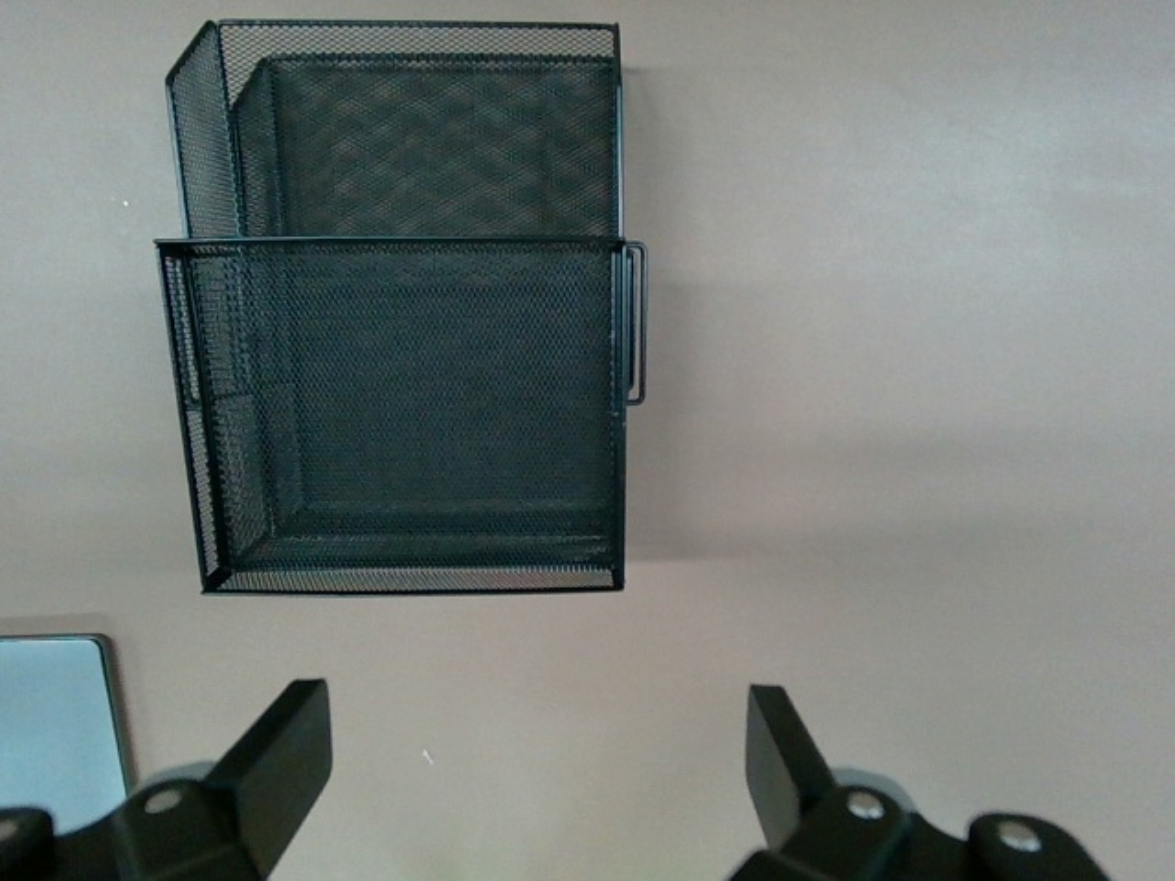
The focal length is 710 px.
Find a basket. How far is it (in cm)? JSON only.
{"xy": [426, 426], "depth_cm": 53.5}
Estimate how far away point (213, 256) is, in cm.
39.7
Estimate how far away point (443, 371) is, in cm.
52.7
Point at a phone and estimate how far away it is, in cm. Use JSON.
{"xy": [63, 738], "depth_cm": 59.2}
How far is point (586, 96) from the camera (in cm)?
49.5
